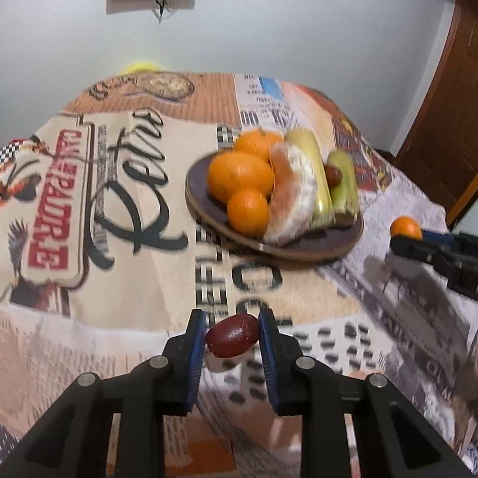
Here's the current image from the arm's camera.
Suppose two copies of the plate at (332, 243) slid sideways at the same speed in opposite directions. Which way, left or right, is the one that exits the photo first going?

right

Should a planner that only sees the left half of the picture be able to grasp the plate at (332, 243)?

no

